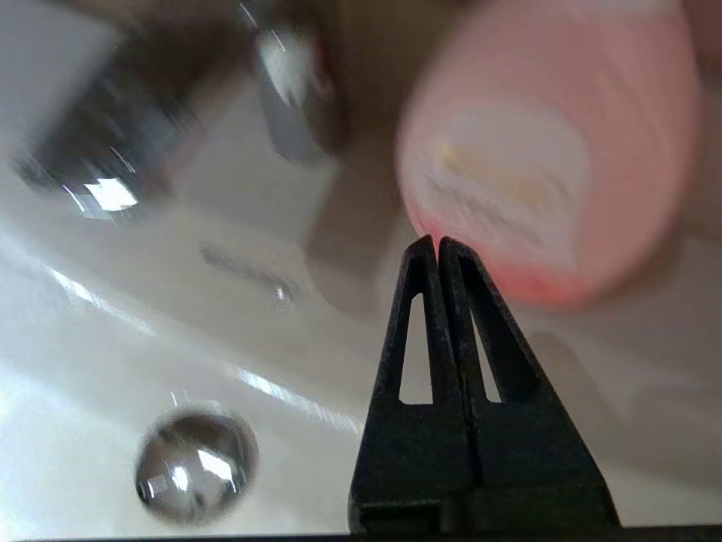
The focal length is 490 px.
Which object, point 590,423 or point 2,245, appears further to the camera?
point 2,245

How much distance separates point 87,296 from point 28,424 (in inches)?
3.41

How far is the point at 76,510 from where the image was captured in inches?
11.64

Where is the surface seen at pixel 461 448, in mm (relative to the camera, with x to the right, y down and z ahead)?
(15, 27, 72)

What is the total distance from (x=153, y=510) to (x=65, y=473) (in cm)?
6.2

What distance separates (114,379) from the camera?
1.089 feet

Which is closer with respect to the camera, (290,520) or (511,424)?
(511,424)

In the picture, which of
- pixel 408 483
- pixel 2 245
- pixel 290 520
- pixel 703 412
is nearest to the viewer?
pixel 408 483

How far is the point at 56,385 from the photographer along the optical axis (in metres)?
0.333

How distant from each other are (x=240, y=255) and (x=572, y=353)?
0.654 feet

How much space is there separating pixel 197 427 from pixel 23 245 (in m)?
0.179

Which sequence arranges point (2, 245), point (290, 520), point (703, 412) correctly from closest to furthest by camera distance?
point (703, 412) → point (290, 520) → point (2, 245)

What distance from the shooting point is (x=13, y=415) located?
0.326 m

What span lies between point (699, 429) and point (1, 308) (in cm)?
42.3

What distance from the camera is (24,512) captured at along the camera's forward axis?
0.978 ft

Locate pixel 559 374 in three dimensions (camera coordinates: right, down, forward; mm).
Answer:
(96, 50, 226)

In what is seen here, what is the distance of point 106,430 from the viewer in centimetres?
31.8

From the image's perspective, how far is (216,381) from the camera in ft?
1.064

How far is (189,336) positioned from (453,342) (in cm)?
27.3

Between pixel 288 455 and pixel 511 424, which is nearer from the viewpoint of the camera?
pixel 511 424

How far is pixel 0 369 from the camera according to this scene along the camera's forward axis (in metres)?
0.337

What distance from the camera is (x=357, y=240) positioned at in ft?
0.977

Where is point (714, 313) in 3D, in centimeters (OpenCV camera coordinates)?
(17.3, 2.1, 22.0)
